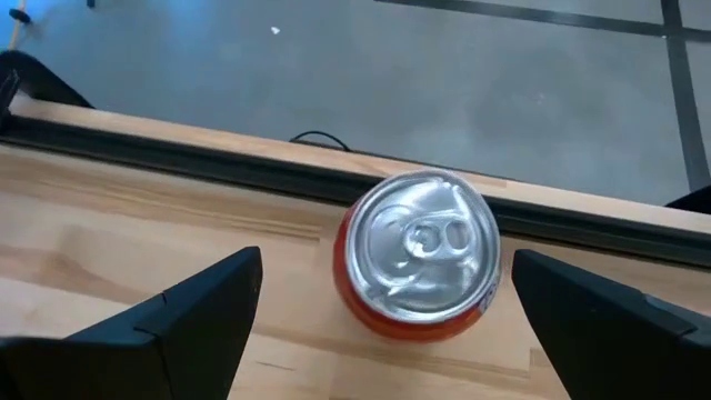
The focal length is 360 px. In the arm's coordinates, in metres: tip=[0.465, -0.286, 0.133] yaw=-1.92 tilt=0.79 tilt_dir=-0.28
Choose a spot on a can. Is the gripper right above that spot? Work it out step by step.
Can: pixel (418, 242)
Spot straight below the gripper: (396, 270)
Gap right in the image ≈ 0.008 m
Gap up in the image ≈ 0.008 m
Image right, in the arm's axes = (cos(yaw), sin(yaw)) = (cos(-1.92), sin(-1.92)) = (-0.342, -0.940)
Image up, in the arm's axes = (-sin(yaw), cos(yaw)) = (0.940, -0.342)
Move = gap right × image right + gap up × image up = 0.008 × (-0.342, -0.940) + 0.008 × (0.940, -0.342) = (0.005, -0.010) m
Goal = tip + move = (0.465, -0.286) + (0.005, -0.010) = (0.470, -0.296) m
Distance to move = √(0.005² + (-0.010)²) = 0.011 m
Lined up (within 0.02 m)? 0.011 < 0.02, so yes
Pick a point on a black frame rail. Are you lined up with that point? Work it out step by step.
Black frame rail: pixel (638, 239)
Spot straight below the gripper: (396, 270)
Gap right in the image ≈ 0.166 m
Gap up in the image ≈ 0.047 m
Image right, in the arm's axes = (cos(yaw), sin(yaw)) = (cos(-1.92), sin(-1.92)) = (-0.342, -0.940)
Image up, in the arm's axes = (-sin(yaw), cos(yaw)) = (0.940, -0.342)
Move = gap right × image right + gap up × image up = 0.166 × (-0.342, -0.940) + 0.047 × (0.940, -0.342) = (-0.013, -0.172) m
Goal = tip + move = (0.465, -0.286) + (-0.013, -0.172) = (0.452, -0.458) m
Distance to move = √((-0.013)² + (-0.172)²) = 0.172 m
Lined up (within 0.02 m)? 0.172 ≥ 0.02, so no
